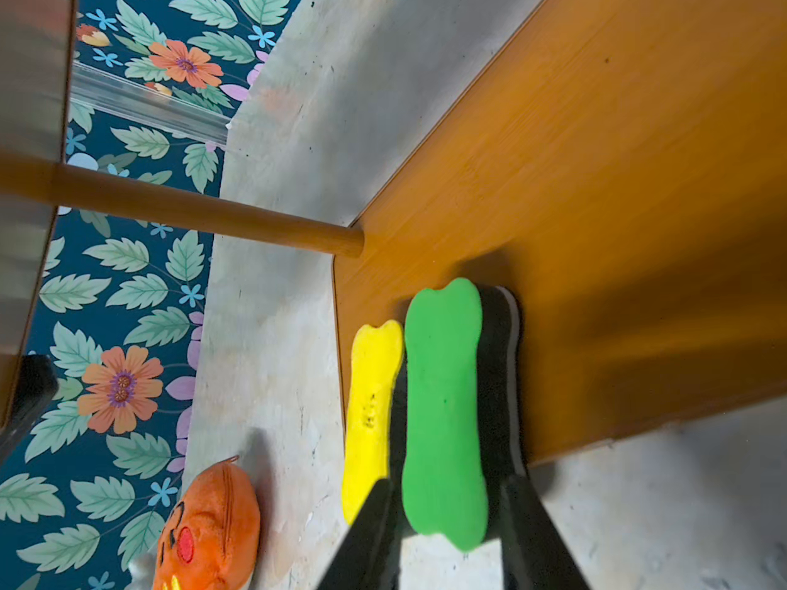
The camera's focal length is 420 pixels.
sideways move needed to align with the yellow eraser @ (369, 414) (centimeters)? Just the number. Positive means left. 2.6
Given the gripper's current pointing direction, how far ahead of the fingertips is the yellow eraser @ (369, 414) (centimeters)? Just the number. 5.6
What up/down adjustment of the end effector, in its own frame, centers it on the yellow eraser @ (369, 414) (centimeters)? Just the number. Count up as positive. -3.3
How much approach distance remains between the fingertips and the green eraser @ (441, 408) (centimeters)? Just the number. 3.5
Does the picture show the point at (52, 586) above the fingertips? no
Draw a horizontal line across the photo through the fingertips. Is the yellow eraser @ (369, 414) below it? no
